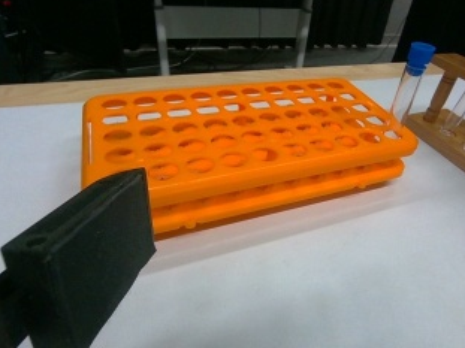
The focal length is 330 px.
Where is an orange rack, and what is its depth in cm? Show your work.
Position in the image: (245, 148)
Opposite edges: (83, 168), (416, 141)
Apparent span = sqrt((416 - 83)^2 + (168 - 141)^2) = 334 px
Actual span ≈ 24.0 cm
Depth = focal length * actual span / apparent span = 330 * 24.0 / 334 = 23.7 cm
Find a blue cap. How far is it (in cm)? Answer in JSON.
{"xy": [420, 51], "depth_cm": 22.3}
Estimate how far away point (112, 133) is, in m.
0.224
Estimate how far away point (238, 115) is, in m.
0.259
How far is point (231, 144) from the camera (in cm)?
23.2
